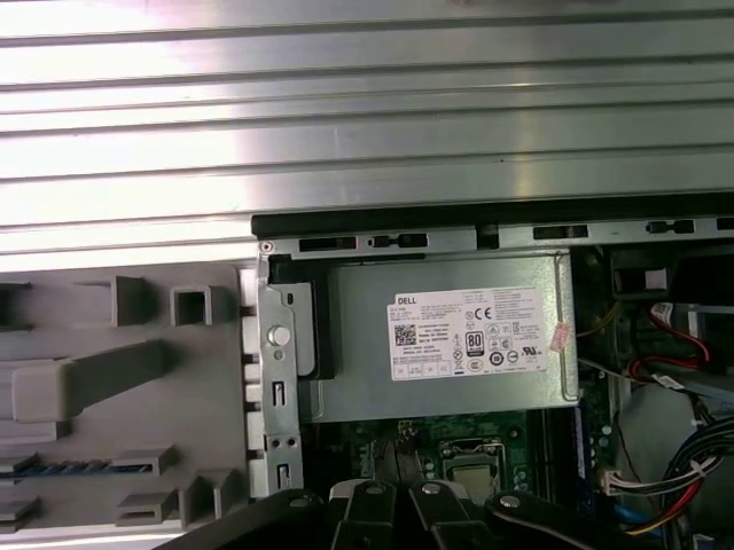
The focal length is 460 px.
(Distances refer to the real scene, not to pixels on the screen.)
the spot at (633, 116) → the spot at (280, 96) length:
30 centimetres
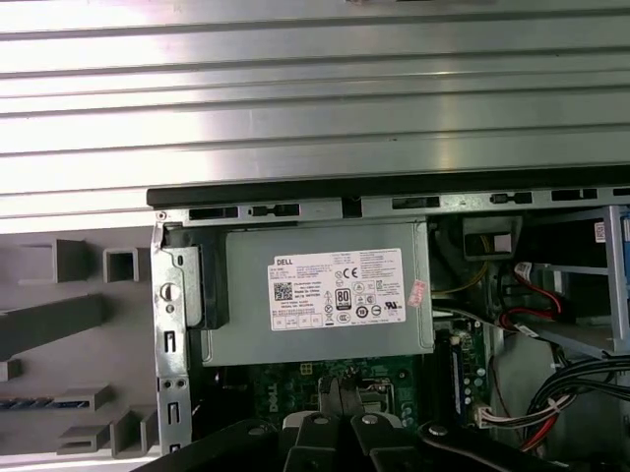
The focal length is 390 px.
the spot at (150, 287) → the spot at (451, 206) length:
29 centimetres
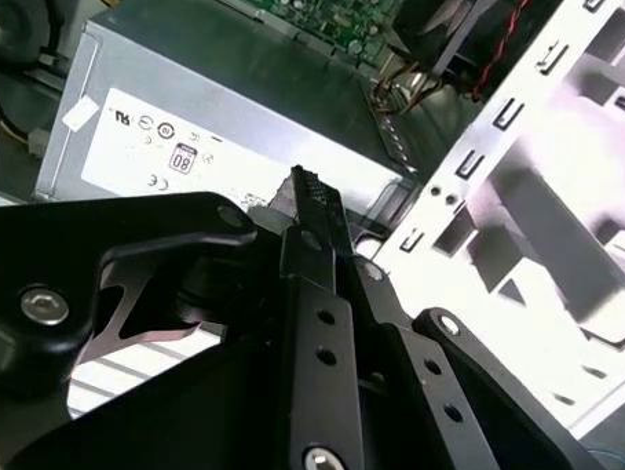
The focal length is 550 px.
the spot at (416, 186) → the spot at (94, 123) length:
13 centimetres
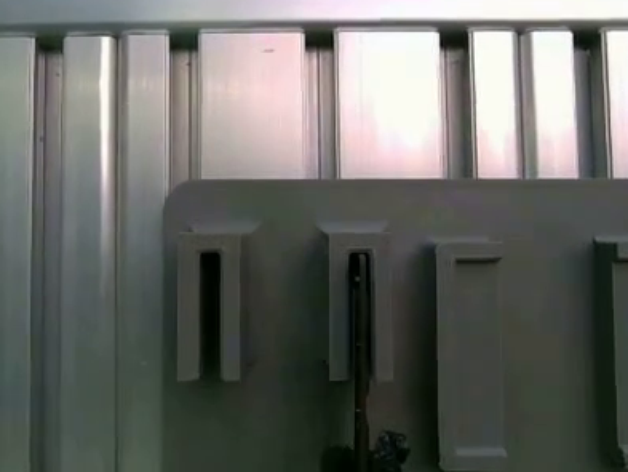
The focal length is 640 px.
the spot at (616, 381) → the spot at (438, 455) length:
5 centimetres
